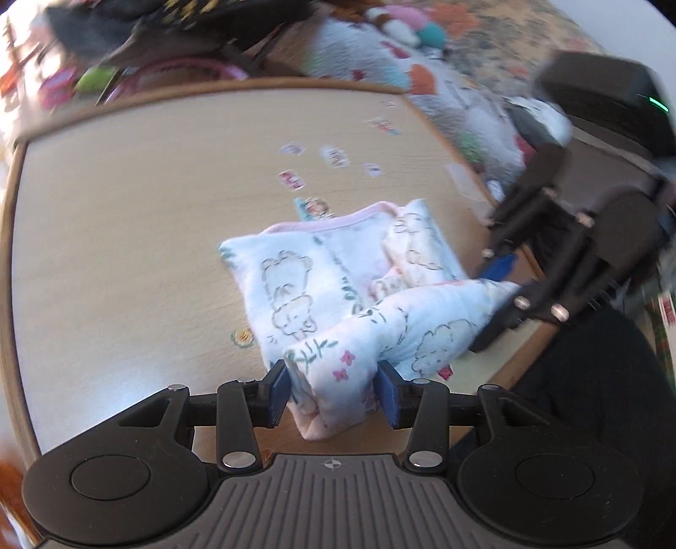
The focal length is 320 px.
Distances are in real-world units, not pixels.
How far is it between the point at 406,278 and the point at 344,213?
71 millimetres

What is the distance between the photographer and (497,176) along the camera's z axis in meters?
0.705

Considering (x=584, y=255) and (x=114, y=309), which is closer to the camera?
(x=584, y=255)

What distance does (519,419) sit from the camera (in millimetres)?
75

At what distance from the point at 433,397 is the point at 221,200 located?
17.6 centimetres

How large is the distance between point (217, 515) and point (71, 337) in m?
0.147

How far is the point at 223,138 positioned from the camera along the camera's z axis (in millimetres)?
224

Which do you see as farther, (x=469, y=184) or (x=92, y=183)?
(x=469, y=184)

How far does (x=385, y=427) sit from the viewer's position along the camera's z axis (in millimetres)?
162

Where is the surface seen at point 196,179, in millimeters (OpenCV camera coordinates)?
(-96, -79, 198)

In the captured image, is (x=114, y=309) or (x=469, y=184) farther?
(x=469, y=184)

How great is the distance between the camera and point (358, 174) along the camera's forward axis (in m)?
0.253

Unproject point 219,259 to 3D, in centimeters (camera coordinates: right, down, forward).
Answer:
(-6.7, -2.0, 17.7)

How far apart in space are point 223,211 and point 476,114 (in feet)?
2.466

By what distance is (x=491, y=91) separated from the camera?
2.832ft

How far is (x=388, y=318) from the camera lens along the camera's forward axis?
0.460ft

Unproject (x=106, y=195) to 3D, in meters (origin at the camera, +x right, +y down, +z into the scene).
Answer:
(-0.154, -0.066, 0.167)

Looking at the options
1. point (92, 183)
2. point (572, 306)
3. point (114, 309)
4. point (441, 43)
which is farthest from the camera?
point (441, 43)

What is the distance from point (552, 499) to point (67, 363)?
19.7cm

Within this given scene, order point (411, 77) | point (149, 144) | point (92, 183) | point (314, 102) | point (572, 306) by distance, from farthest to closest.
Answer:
point (411, 77), point (314, 102), point (149, 144), point (92, 183), point (572, 306)

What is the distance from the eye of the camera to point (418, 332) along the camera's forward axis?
0.481 feet

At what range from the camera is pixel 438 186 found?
28.8cm
